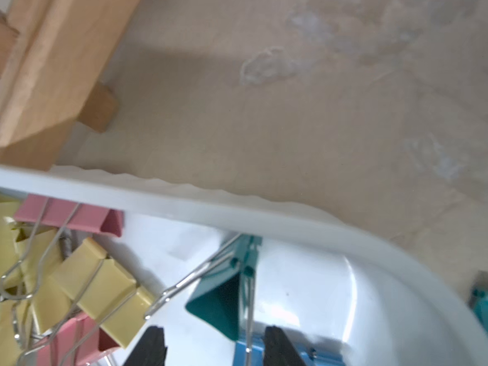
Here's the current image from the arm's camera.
Q: Dragging the light wooden easel at (x=45, y=45) to the right in the image: toward the centre or away from the centre?
(a) toward the centre
(b) away from the centre
A: a
Q: From the camera's view, which way, left or right, would the gripper need to slide to meet the pink clip at (x=95, y=218)?
(a) right
(b) left
A: b
